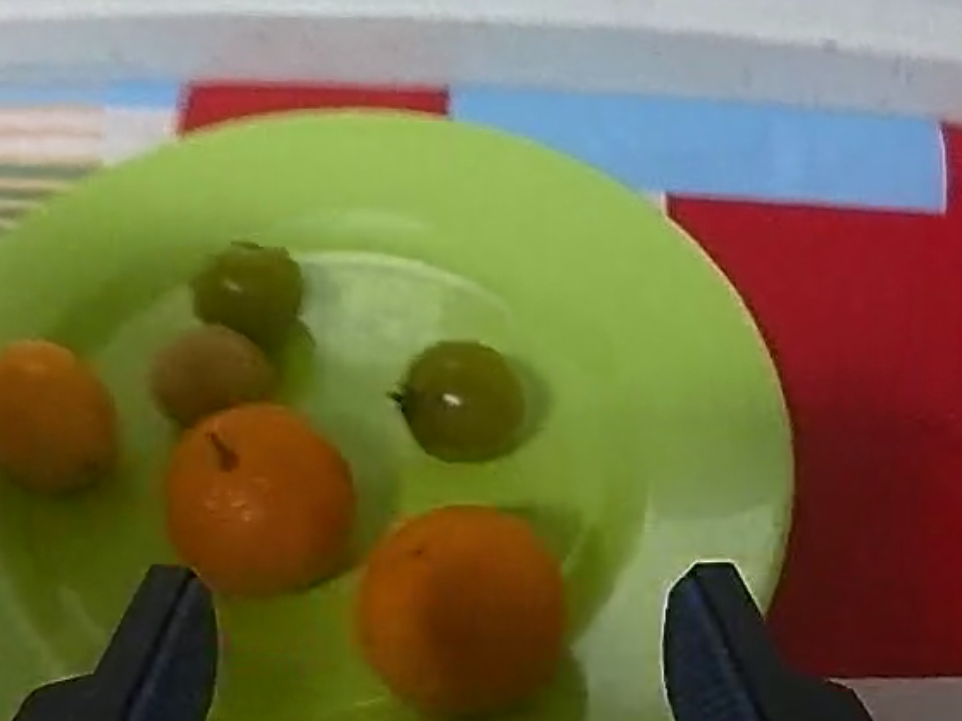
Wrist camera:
Which way should I push the dark fruit at x=468, y=404 to get it closer to the small orange fruit at x=45, y=411: left or right, from the camera's view?
Answer:
left
If a box is put right beside the dark fruit at x=468, y=404 on its left-hand side in the picture, is it horizontally closer to the small orange fruit at x=45, y=411 than the dark fruit at x=468, y=404 is?
Answer:
yes
If this photo were flipped top to bottom, which half would the part of the green plate at x=649, y=466 appear in, right or left?
Answer:
right
